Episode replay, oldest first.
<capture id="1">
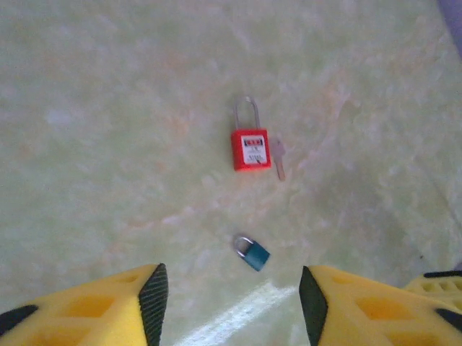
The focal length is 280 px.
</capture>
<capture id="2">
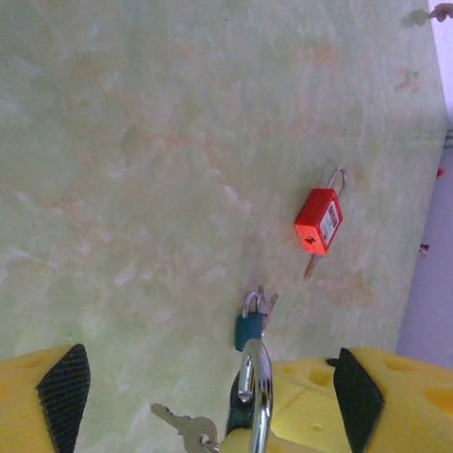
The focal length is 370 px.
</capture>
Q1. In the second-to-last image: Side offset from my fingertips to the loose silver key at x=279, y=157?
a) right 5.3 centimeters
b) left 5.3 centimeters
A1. a) right 5.3 centimeters

